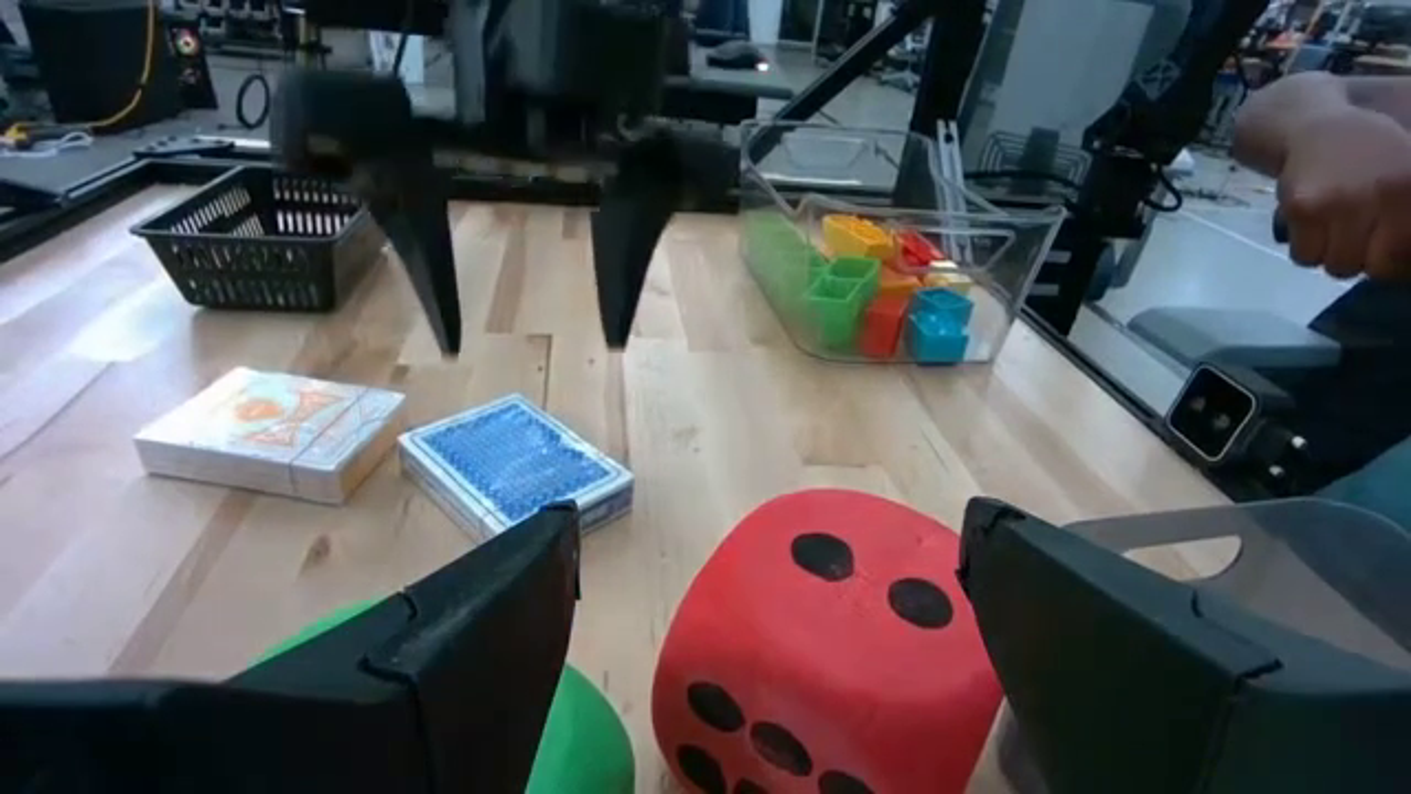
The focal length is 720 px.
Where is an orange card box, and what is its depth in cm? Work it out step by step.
Pixel: (272, 431)
Edge pixels: (163, 416), (387, 451)
Apparent size = sqrt((387 - 163)**2 + (451 - 416)**2) = 227 px
True size ~ 9.7 cm
Distance from the camera = focal length * true size / apparent size = 720 * 9.7 / 227 = 30.8 cm
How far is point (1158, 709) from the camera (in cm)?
6.7
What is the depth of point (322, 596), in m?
0.265
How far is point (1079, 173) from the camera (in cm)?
82.1
